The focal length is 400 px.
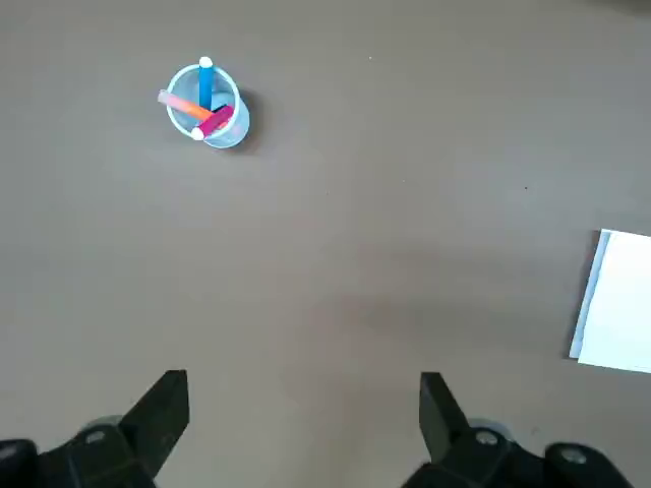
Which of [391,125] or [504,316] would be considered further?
[504,316]

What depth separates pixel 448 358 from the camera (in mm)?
628

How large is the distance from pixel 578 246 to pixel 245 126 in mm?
536

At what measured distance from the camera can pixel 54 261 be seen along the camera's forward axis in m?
0.604

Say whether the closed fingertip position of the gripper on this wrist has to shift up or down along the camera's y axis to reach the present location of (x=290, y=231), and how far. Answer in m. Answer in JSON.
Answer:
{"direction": "up", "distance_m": 0.079}

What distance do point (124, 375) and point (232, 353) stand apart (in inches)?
7.02

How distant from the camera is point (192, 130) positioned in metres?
0.472

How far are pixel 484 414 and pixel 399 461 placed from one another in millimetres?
160

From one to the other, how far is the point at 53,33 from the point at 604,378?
0.995m

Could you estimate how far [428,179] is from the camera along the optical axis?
593 mm

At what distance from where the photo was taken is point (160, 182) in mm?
590

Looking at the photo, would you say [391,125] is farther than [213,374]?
No

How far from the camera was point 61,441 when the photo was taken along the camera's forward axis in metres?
0.641

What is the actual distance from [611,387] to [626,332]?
94 mm

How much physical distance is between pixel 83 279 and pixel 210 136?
0.315m

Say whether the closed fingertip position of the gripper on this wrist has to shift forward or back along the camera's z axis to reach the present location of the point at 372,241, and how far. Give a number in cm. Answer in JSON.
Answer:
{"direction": "forward", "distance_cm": 44.8}

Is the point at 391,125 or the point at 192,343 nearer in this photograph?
the point at 391,125

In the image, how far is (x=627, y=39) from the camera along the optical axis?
22.45 inches

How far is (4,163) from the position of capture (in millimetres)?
585

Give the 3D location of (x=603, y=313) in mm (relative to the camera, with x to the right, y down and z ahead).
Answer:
(439, 102, 621)

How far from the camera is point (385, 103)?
579 millimetres

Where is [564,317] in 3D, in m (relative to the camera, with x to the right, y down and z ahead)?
(0.376, 0.108, 0.622)

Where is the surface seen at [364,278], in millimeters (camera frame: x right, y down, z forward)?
(58, 44, 611)

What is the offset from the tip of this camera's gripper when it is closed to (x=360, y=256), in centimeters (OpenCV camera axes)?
(5.9, -4.0, 45.1)

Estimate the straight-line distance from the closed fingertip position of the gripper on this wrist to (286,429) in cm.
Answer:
54.6
